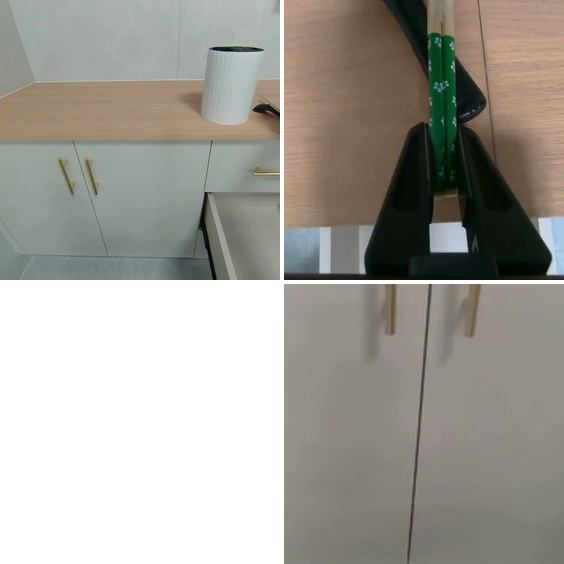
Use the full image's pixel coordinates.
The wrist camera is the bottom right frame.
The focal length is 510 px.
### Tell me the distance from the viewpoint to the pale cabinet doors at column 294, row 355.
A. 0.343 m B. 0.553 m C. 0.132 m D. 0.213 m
B

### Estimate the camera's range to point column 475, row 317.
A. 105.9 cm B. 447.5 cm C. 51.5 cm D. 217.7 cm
C

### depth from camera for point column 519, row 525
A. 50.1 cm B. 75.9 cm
B

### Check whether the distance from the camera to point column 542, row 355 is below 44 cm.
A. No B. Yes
A

